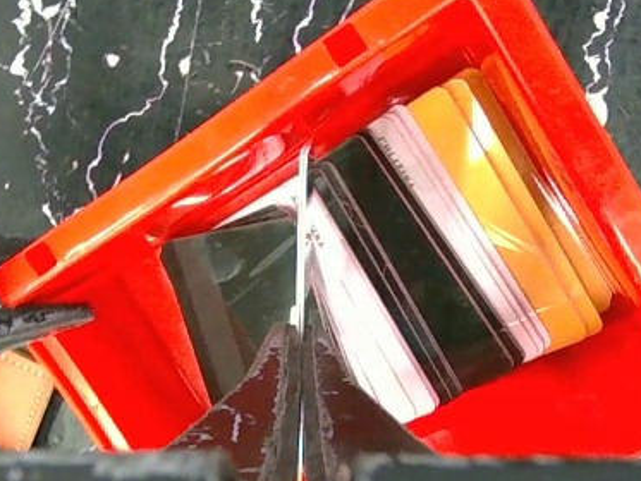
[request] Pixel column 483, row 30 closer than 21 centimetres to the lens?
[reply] Yes.
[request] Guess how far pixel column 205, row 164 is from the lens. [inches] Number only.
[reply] 5.9
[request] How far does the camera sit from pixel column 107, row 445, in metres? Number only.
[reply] 0.205
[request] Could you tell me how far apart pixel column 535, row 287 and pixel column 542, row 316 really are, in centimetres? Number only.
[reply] 0.9
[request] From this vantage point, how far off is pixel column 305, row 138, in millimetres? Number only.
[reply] 179
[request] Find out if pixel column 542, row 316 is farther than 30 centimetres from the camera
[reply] No.
